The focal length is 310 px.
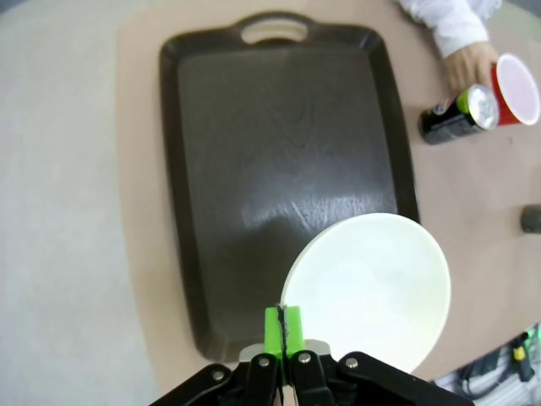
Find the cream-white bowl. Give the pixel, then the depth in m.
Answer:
[372,288], 0.174 m

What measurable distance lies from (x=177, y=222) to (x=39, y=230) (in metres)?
1.149

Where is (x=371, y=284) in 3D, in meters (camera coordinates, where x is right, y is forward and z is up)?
(0.061, 0.174, -0.046)

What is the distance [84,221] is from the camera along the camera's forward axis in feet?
3.516

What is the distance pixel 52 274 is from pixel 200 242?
112.6 cm

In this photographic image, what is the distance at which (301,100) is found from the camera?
0.355 metres

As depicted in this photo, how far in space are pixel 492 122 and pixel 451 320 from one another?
0.286 metres

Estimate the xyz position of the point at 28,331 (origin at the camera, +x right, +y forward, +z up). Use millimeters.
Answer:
(-1120, 1014, -575)

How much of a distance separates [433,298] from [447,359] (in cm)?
33.4

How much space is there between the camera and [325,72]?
1.178 ft

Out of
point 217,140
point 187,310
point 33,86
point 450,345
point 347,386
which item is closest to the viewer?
point 347,386

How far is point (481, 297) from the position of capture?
0.387 meters

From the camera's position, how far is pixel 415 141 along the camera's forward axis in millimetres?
374

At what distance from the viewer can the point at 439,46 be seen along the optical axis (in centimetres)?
34.5

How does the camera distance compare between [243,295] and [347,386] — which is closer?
[347,386]

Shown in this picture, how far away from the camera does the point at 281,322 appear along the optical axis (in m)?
0.120

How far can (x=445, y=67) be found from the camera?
38.5 cm

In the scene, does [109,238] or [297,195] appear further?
[109,238]
